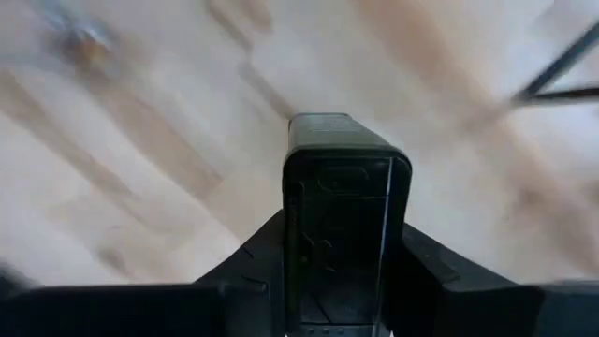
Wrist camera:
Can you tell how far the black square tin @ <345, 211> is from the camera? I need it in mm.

73 mm

